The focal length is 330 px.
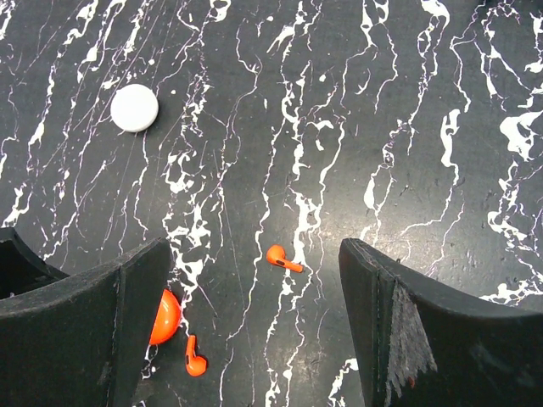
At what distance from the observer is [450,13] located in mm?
305

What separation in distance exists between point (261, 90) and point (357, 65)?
0.094 meters

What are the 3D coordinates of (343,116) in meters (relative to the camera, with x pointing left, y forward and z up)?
(-0.066, 0.308, 0.083)

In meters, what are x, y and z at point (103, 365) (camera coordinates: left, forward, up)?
(0.045, 0.088, -0.042)

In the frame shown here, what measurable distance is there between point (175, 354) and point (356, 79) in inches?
11.92

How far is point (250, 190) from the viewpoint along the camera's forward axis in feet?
1.026

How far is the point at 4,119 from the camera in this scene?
1.282ft

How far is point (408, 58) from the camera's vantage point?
305mm

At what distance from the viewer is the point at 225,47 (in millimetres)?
347

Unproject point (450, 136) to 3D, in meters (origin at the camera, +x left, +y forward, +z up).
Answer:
(-0.154, 0.285, 0.061)

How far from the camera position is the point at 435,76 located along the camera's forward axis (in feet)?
0.975

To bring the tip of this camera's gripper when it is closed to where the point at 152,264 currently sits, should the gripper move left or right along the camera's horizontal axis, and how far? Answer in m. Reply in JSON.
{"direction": "left", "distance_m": 0.037}

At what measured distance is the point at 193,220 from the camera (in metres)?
0.319

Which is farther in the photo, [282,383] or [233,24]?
[233,24]

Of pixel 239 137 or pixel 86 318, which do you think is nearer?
pixel 86 318

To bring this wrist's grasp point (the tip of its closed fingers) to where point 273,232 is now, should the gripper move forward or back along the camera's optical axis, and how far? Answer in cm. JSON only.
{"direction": "forward", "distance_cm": 15.2}

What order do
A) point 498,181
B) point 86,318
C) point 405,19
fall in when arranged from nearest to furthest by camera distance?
point 86,318 → point 498,181 → point 405,19

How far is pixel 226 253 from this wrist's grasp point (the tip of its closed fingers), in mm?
163

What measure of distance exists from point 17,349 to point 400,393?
0.085 meters

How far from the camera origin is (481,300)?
0.077 m

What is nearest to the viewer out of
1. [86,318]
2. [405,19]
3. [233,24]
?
[86,318]

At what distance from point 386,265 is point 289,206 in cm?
19.9

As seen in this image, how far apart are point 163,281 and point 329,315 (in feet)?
0.582

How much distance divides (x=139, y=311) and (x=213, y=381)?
0.210m

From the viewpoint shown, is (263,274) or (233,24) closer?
(263,274)

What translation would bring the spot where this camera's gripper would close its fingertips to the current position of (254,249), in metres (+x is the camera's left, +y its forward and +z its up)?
(0.008, 0.152, -0.022)

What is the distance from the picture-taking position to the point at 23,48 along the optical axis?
40.6 centimetres
